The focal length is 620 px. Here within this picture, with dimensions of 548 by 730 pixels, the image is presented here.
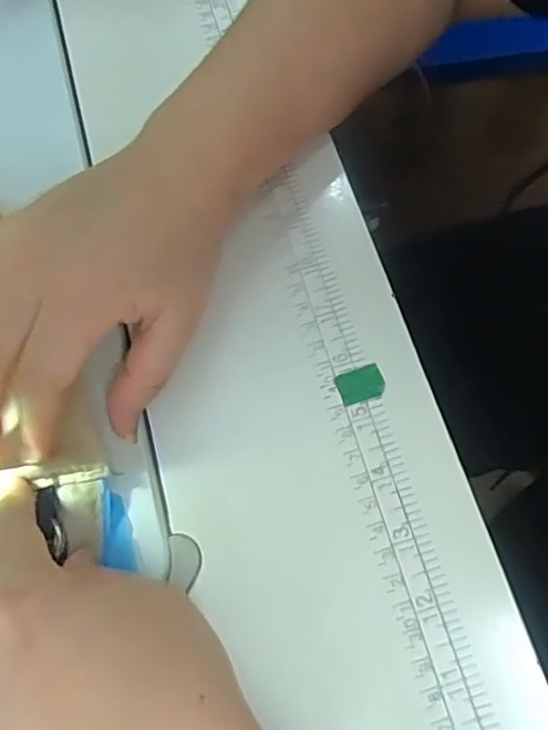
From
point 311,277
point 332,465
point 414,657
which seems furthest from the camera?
point 311,277

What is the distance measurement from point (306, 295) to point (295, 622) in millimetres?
134

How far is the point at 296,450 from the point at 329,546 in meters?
0.040

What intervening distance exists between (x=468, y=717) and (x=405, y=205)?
527 mm

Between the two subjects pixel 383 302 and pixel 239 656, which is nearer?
pixel 239 656

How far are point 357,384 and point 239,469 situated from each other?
60 millimetres

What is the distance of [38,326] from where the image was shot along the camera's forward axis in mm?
226

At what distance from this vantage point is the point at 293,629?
23.4cm

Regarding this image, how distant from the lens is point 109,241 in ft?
0.768

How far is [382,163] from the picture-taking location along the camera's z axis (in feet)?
1.955

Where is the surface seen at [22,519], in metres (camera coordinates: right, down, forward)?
(-0.081, 0.051, 0.218)

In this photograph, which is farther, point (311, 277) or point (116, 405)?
point (311, 277)

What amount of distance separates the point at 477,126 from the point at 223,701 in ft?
1.850

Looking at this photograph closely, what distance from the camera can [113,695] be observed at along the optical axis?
0.168 m

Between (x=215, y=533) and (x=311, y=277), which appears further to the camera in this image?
(x=311, y=277)

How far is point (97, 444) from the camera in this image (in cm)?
26.0

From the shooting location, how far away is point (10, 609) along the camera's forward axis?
17.9 centimetres

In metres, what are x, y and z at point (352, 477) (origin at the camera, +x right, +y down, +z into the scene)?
(0.033, 0.045, 0.251)

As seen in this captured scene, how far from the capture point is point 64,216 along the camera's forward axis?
239 mm

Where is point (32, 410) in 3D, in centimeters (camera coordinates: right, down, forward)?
(-8.4, 1.6, 23.3)

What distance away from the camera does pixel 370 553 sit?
0.240 metres

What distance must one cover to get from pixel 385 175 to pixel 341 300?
1.249ft

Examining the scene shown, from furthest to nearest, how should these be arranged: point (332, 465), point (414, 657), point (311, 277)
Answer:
point (311, 277), point (332, 465), point (414, 657)
